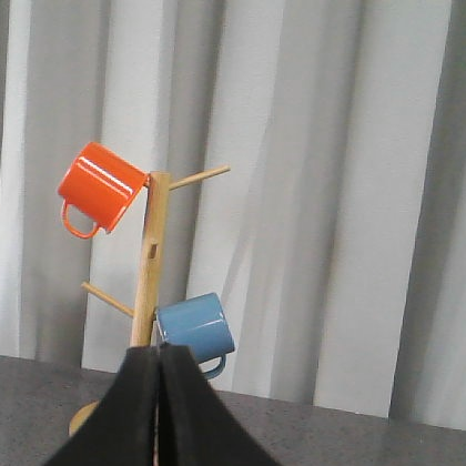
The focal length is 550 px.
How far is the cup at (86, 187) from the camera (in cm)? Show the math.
Real size ≈ 6.7 cm
Edge pixels: (66, 174), (123, 212)
Size in the image = √((123 - 66)² + (212 - 174)²) = 69 px
Depth = focal length × real size / size in the image = 550 × 6.7 / 69 = 53.4 cm
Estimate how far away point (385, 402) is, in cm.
70.3
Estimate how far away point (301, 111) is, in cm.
64.5
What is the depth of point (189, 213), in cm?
71.8
